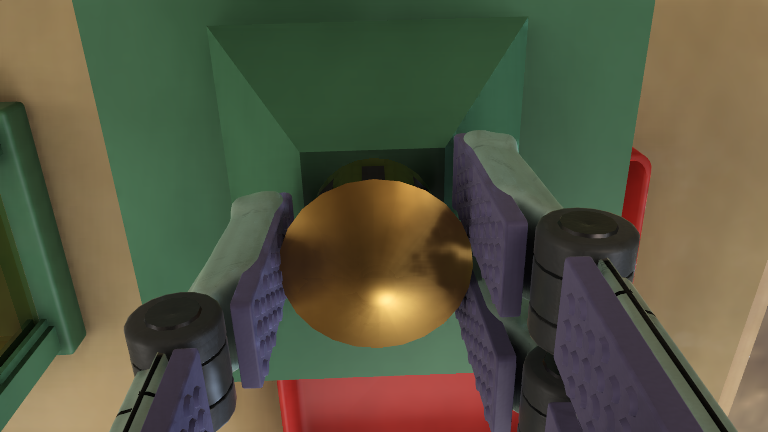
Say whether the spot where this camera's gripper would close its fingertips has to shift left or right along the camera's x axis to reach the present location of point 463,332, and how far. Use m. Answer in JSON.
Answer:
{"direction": "right", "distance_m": 0.020}

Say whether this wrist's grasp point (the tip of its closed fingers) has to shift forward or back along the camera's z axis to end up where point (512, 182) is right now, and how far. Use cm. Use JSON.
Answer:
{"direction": "back", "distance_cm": 2.3}

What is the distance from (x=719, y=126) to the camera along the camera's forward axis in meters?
0.343

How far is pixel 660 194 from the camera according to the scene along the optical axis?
14.12 inches

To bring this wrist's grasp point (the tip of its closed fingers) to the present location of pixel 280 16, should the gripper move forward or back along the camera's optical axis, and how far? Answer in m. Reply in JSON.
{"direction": "forward", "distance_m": 0.027}

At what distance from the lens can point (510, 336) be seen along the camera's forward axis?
114mm

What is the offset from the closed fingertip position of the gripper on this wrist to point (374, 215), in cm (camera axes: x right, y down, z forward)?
(0.0, -0.9, -1.3)

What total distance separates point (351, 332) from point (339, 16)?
0.268 feet

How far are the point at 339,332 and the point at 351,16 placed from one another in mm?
82

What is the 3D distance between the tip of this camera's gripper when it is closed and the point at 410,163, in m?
0.027

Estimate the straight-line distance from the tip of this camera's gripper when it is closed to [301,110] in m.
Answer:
0.042

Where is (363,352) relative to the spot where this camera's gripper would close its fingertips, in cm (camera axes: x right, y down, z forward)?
(-0.5, 3.6, 7.3)

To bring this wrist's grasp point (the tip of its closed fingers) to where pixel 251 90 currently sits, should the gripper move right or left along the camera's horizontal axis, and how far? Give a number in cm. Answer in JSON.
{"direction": "left", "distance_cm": 3.1}

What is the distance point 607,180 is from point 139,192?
0.450 ft

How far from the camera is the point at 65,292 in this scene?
356mm

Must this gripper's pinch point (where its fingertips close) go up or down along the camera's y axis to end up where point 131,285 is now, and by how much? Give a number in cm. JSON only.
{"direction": "down", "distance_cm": 3.3}

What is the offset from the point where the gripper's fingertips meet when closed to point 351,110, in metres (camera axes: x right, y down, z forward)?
(-0.006, -0.035, 0.016)

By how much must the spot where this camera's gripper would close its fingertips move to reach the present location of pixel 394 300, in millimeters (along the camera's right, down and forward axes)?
(4, 7, -11)

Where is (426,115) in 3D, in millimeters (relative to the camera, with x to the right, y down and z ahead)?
(10, -24, 146)

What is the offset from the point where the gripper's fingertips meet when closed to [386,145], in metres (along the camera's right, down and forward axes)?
(0.003, -0.026, 0.012)
